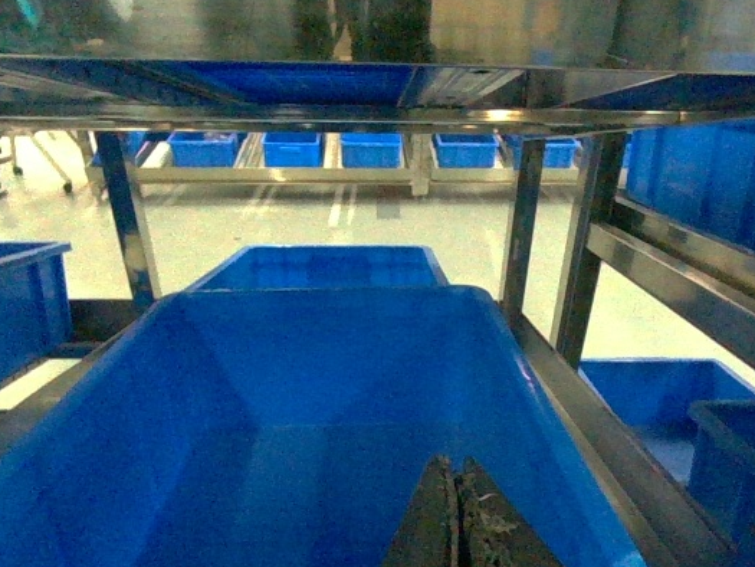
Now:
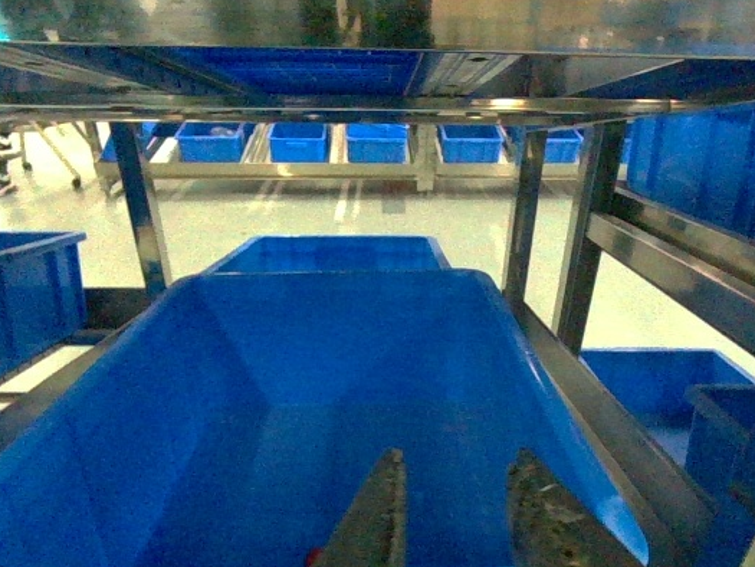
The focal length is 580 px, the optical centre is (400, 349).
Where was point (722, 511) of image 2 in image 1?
[741, 552]
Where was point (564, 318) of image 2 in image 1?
[563, 330]
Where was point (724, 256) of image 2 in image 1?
[730, 271]
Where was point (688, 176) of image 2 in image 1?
[690, 185]
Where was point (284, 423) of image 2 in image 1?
[274, 446]
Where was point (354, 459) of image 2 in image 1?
[347, 486]
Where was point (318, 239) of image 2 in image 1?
[311, 249]
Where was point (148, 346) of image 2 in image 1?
[128, 371]
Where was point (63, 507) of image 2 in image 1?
[28, 557]
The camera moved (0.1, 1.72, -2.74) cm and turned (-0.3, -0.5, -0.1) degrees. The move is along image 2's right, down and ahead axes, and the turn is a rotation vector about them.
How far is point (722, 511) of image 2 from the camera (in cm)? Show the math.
In image 1: (741, 552)
Lens distortion: small
Corrected for the turn = (741, 552) rotated by (0.3, 0.5, 0.1) degrees = (747, 550)
Shift in y = 550 − 511 = 39 px
Pixels from centre = 550 − 349 = 201 px
Depth = (focal length × move down − pixels from centre × move ahead) / shift = (580 × 1.72 − 201 × (-2.74)) / 39 = (997.6 − (-550.74)) / 39 = 1548.34 / 39 = 39.7 cm
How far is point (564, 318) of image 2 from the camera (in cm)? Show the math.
In image 1: (563, 330)
Lens distortion: small
Corrected for the turn = (563, 330) rotated by (0.3, 0.5, 0.1) degrees = (569, 327)
Shift in y = 327 − 318 = 9 px, too small to triangulate
Depth ≈ 103.7 cm
